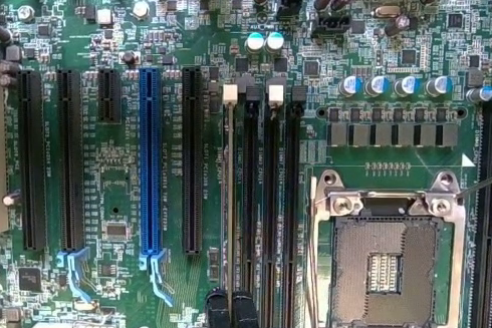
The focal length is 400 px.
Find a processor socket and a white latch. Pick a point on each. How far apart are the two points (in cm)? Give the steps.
Processor socket: pixel (388, 267), depth ≈ 19.6 cm
White latch: pixel (231, 95), depth ≈ 17.8 cm
Offset across the image ≈ 11.4 cm
Depth offset = 19.6 − 17.8 = 1.8 cm
Straight-line distance = √(offset across the image² + depth offset²) = √(11.4² + 1.8²) = 11.5 cm
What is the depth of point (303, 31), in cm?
19.0
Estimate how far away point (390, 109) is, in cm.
19.0
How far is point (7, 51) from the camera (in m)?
0.197
